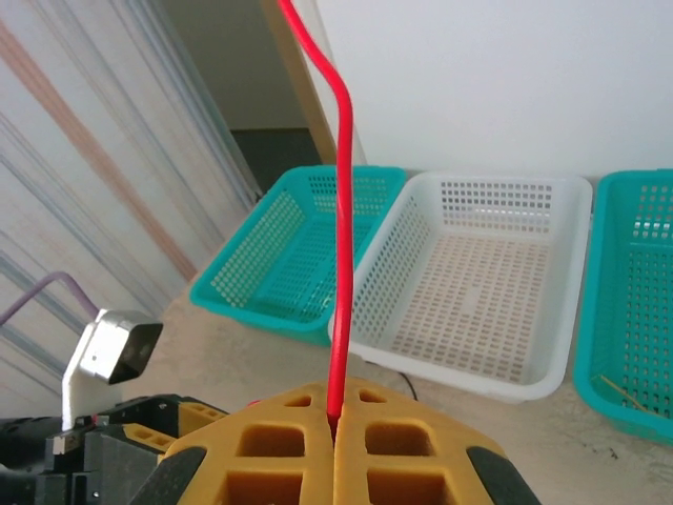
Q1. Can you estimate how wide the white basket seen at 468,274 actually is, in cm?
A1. The physical width of the white basket seen at 468,274 comes out to 26.5 centimeters.

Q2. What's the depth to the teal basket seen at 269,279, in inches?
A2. The teal basket seen at 269,279 appears at a camera distance of 30.3 inches.

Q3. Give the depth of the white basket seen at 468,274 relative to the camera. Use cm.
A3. Seen from the camera, the white basket seen at 468,274 lies at a depth of 63.4 centimeters.

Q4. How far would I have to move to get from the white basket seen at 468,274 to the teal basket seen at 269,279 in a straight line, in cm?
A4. The distance of the white basket seen at 468,274 from the teal basket seen at 269,279 is about 35.3 centimeters.

